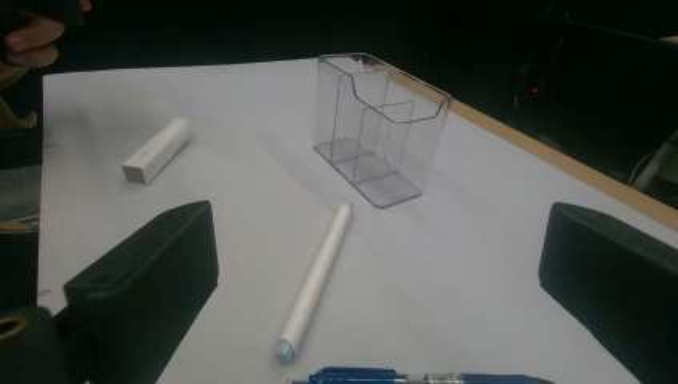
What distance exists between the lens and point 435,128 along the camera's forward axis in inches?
11.54

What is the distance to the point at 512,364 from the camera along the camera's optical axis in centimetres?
20.7

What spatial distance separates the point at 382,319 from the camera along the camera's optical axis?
224mm

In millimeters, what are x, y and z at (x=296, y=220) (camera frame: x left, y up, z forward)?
(36, -24, 293)

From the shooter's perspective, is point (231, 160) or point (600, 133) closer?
point (231, 160)

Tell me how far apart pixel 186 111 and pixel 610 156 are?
1802 millimetres

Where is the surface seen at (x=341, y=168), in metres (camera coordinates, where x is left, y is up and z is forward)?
(-0.002, 0.023, 0.353)

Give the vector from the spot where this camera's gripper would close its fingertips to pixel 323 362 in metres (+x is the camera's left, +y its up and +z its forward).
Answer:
(0.017, -0.090, 0.085)

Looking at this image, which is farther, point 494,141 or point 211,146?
point 494,141

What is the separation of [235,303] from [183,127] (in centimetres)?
21.6

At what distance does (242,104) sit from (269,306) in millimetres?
323

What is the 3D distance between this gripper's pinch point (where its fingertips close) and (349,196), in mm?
216

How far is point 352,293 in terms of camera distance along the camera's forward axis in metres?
0.24

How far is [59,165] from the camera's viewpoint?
31.5cm

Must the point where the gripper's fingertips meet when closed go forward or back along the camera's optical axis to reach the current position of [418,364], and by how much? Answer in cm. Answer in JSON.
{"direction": "forward", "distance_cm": 8.9}

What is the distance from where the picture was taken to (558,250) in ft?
0.27

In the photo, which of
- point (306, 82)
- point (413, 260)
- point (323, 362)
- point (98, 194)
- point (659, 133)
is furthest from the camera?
point (659, 133)

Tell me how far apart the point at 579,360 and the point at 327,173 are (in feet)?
0.81

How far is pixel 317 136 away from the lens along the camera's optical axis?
0.38 m

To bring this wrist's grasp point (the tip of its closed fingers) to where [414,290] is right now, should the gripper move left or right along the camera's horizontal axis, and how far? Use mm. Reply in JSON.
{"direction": "right", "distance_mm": 45}

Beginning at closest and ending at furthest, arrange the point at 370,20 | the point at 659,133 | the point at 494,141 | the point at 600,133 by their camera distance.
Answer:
the point at 494,141 < the point at 370,20 < the point at 659,133 < the point at 600,133

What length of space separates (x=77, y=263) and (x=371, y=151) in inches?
9.08

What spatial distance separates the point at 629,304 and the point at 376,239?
8.66 inches

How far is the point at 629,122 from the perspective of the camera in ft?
4.80

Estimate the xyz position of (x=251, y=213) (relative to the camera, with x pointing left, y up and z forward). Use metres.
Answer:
(0.074, -0.018, 0.294)

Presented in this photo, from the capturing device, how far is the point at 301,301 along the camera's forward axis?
0.709 feet

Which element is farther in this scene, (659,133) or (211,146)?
(659,133)
